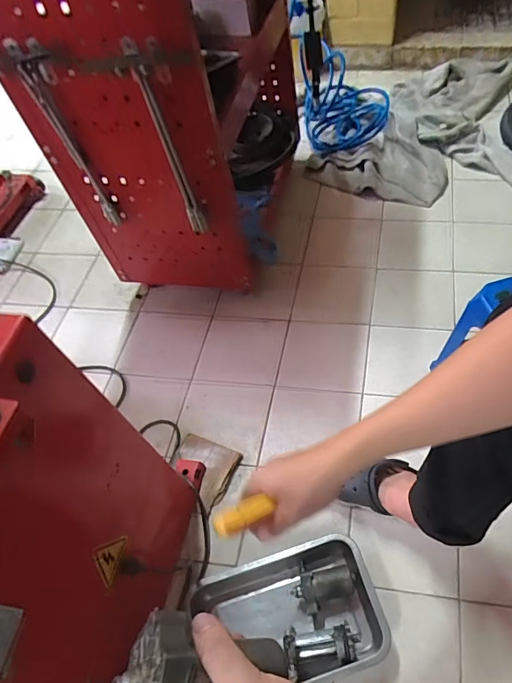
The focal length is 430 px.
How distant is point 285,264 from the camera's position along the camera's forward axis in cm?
120.4

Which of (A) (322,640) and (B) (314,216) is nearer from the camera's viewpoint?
(A) (322,640)

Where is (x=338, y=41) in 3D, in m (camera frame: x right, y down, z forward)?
(0.393, -1.225, 2.079)

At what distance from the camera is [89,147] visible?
962 millimetres

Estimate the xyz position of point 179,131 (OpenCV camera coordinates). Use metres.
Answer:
(-0.114, -0.344, 0.863)

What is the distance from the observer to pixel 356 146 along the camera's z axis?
1.549 metres

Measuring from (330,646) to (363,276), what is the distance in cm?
89.5

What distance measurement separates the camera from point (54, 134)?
95.6 cm

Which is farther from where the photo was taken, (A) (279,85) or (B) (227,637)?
(A) (279,85)

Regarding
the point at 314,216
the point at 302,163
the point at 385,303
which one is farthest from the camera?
the point at 302,163

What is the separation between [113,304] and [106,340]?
139 mm

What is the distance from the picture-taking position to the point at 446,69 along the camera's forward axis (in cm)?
180.3

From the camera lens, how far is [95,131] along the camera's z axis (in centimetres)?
93.1

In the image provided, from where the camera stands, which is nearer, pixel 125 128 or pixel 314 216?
pixel 125 128

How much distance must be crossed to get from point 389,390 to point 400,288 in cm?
33.4

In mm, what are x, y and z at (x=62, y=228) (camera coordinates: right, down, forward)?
(-598, -330, 1620)

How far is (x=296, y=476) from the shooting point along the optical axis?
369 millimetres

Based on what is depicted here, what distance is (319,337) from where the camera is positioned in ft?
3.541

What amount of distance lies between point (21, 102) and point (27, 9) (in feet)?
0.517

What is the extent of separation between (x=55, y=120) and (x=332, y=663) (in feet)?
3.472

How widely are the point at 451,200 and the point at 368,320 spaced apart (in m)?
0.534

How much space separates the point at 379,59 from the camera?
195.7 centimetres

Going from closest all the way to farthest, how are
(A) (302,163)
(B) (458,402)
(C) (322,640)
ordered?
(B) (458,402) → (C) (322,640) → (A) (302,163)
